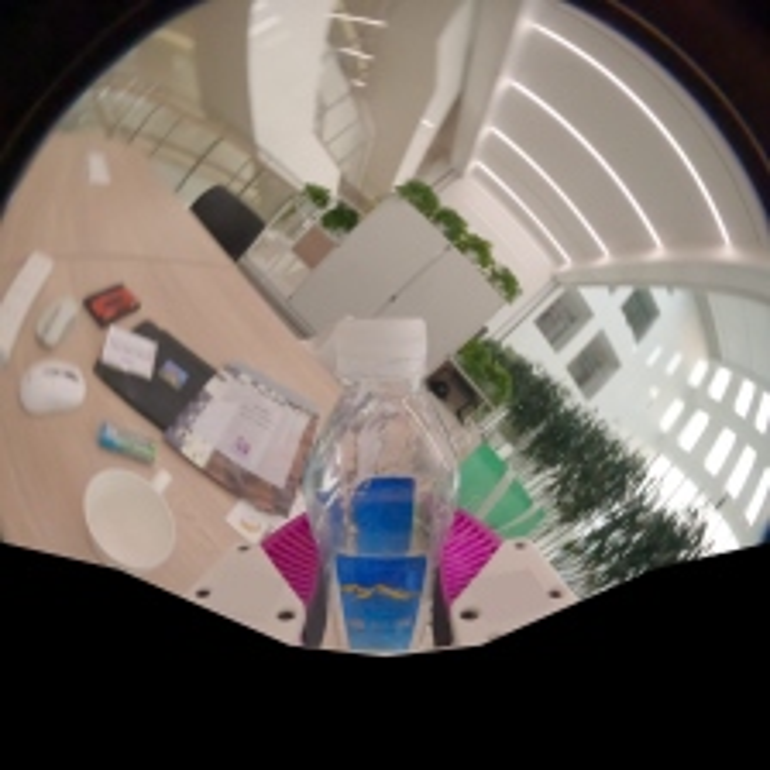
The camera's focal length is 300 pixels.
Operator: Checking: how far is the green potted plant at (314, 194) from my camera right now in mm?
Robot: 2605
